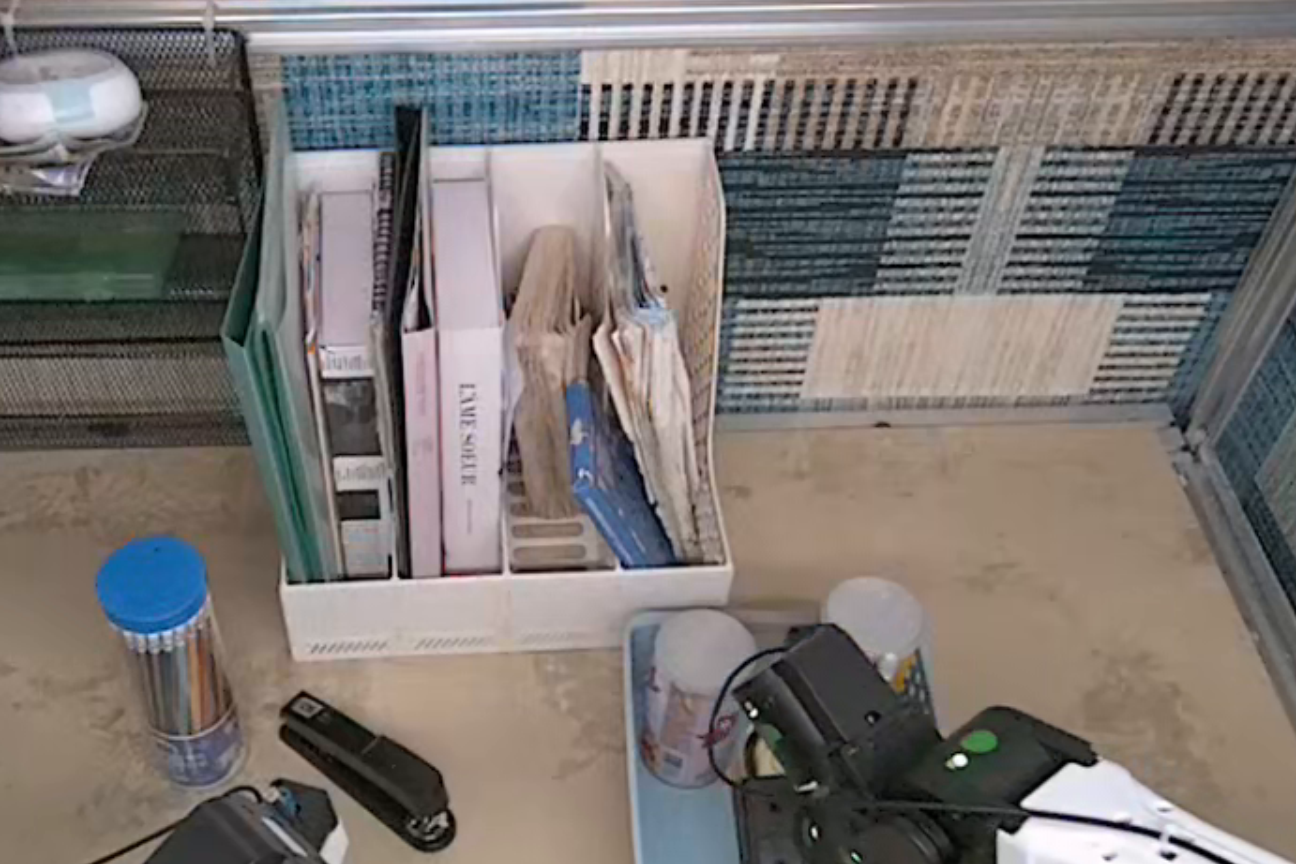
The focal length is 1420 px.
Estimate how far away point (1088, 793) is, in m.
0.581
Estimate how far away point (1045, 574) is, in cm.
113.7
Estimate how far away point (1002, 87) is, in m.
1.034
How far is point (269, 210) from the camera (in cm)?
89.4
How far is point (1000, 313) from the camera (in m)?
1.197
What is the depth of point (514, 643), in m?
1.073
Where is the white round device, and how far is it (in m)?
(68, 92), 0.871 m
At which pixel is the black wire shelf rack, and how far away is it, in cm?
(17, 297), 97.0 cm
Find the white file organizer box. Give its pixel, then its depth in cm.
(509, 373), 95.7 cm
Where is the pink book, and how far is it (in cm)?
(458, 473), 101.3 cm
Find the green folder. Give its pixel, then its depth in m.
(269, 323), 0.847 m
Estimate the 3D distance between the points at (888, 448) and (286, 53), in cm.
59.3
